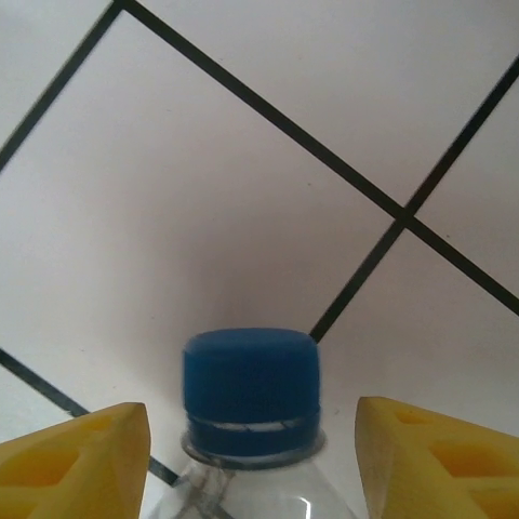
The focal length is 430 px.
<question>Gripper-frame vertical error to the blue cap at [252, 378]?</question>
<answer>Up 0.1 cm.</answer>
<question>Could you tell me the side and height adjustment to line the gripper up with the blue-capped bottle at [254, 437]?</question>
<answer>Right 0.1 cm, down 1.4 cm.</answer>
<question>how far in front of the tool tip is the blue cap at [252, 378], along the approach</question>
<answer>Approx. 1.3 cm.</answer>
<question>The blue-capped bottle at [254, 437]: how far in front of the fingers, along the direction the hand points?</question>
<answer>Approx. 0.8 cm.</answer>
